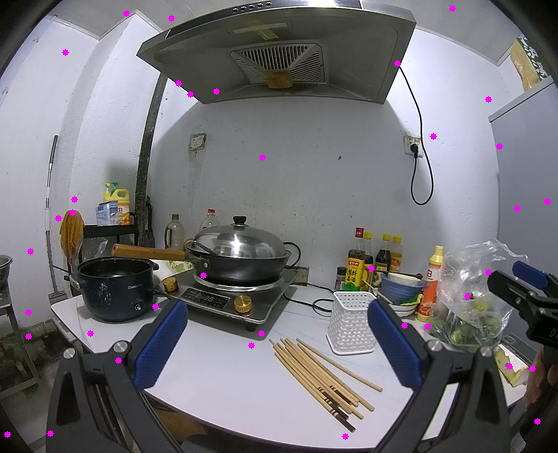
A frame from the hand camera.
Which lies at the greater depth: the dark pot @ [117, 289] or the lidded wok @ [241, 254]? the lidded wok
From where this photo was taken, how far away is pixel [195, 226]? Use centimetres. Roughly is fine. 100 cm
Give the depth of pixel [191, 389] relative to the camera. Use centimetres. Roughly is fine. 27 cm
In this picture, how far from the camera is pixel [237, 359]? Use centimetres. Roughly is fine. 37 cm
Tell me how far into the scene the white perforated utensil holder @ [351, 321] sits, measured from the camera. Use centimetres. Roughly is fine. 39 cm
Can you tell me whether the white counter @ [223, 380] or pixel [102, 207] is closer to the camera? the white counter @ [223, 380]
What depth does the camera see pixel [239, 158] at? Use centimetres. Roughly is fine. 92 cm
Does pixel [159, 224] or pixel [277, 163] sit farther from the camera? pixel [159, 224]
